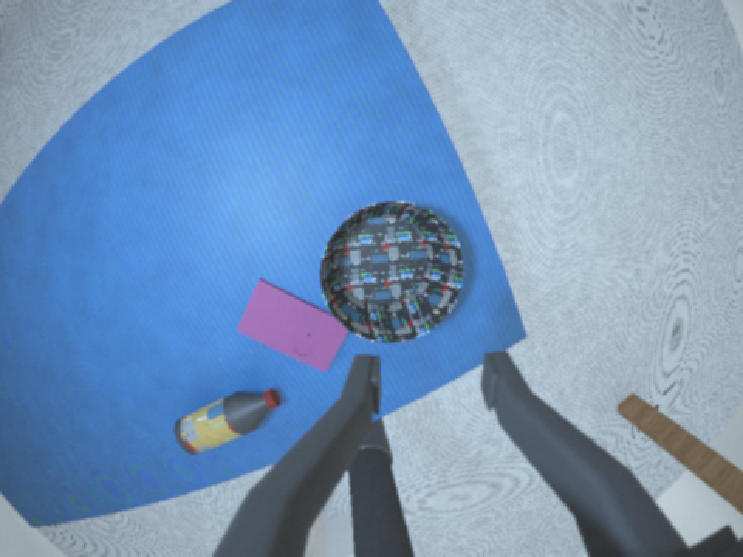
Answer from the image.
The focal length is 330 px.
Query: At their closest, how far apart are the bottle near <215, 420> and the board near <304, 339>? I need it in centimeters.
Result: Approx. 5.8 cm.
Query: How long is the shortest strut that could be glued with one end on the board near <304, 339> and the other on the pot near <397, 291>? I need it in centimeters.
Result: Approx. 3.4 cm.
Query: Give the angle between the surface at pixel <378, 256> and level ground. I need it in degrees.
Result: Approx. 0°.
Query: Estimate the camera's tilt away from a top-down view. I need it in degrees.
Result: Approx. 15°.
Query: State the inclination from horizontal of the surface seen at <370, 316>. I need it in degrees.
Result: Approx. 73°.
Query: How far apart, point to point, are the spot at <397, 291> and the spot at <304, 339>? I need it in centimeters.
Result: Approx. 15.4 cm.
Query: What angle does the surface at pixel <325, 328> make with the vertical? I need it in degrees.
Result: Approx. 90°.
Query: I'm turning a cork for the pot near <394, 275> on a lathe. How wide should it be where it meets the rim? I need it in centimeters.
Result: Approx. 17.1 cm.
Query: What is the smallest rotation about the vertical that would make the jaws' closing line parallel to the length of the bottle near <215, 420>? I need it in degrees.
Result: Approx. 25°.
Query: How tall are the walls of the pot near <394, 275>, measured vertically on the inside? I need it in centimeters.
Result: Approx. 8.6 cm.
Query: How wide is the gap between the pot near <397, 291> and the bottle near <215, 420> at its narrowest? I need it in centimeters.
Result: Approx. 17.3 cm.
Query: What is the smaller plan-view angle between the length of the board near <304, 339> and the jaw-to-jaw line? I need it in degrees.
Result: Approx. 31°.
